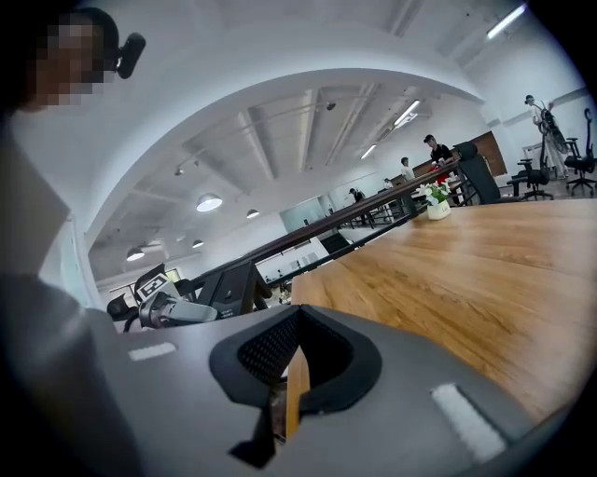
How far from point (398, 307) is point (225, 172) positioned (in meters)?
5.042

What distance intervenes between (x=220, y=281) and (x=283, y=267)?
6.658 m

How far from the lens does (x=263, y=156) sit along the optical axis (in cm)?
398.7

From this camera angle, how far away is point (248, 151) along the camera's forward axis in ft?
11.722

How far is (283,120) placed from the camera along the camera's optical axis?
9.262 feet

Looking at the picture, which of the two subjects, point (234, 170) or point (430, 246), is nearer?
point (430, 246)

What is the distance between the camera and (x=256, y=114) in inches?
92.26

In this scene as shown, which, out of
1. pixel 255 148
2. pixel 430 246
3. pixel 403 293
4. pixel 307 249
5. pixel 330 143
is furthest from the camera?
pixel 307 249

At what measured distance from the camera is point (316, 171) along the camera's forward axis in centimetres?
598.5

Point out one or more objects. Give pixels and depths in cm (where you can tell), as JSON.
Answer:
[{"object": "tabletop", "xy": [484, 271]}, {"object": "telephone", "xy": [229, 287], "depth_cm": 23.7}]

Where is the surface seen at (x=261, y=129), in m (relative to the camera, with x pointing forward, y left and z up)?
(2.839, 0.897, 2.594)

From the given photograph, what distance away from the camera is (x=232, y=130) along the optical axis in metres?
2.527

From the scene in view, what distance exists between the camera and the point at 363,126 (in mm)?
3768

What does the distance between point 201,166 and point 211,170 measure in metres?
0.279

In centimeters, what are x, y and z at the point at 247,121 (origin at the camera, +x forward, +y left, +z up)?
(237.1, 107.6, 242.2)

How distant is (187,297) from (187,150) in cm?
334.8

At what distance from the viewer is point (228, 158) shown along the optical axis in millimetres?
3437
